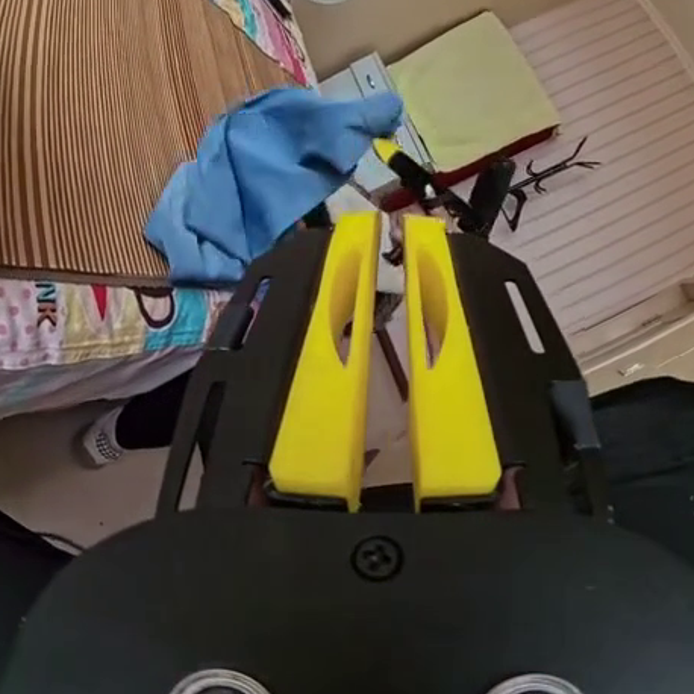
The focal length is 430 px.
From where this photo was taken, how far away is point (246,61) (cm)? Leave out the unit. 117.2
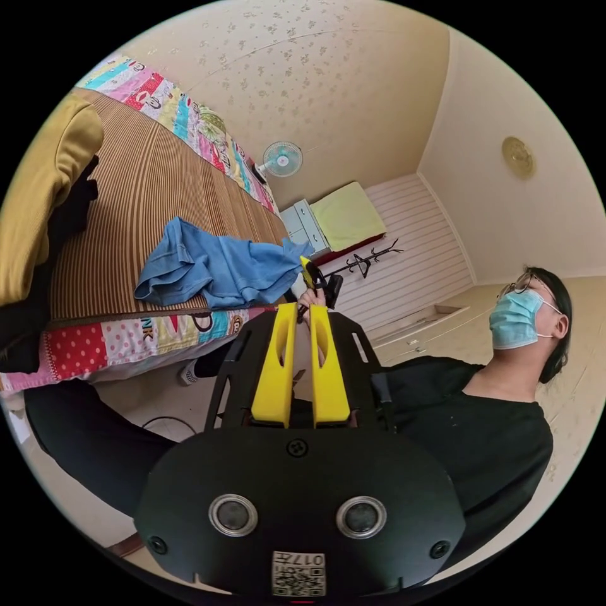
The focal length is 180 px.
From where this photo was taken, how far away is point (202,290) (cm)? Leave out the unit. 49.7
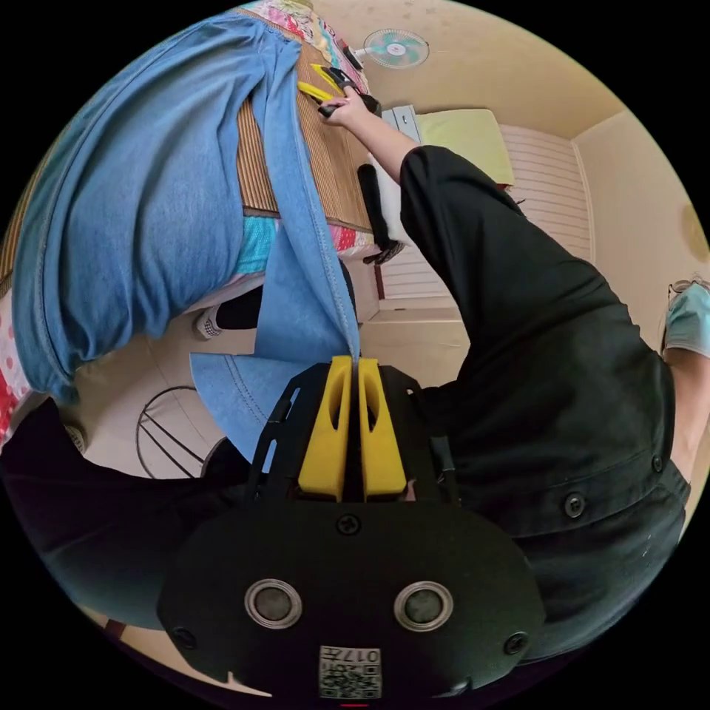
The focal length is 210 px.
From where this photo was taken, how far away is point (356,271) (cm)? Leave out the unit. 262.4
